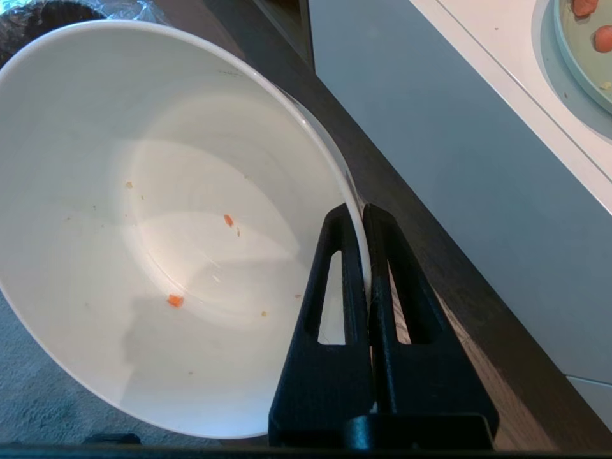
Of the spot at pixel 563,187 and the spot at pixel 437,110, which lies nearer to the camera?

spot at pixel 563,187

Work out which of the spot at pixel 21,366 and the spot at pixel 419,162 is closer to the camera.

spot at pixel 419,162

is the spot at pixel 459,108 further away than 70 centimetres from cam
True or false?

false

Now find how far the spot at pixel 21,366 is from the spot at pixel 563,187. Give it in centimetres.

81.3

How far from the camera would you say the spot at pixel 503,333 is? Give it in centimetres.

64.8

